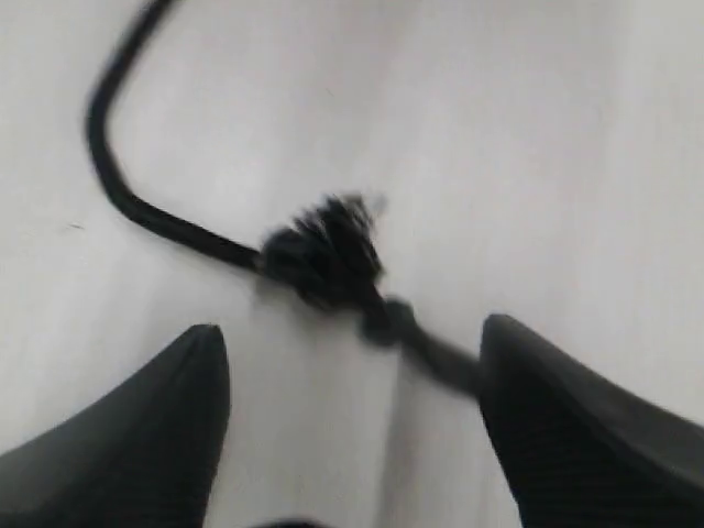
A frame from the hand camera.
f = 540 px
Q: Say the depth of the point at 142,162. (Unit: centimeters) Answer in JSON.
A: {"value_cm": 18.1}
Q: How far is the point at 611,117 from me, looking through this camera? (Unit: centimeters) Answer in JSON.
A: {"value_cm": 21.4}
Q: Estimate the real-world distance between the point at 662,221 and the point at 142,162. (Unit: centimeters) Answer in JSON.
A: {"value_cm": 19.2}
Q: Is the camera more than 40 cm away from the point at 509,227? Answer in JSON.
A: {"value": false}
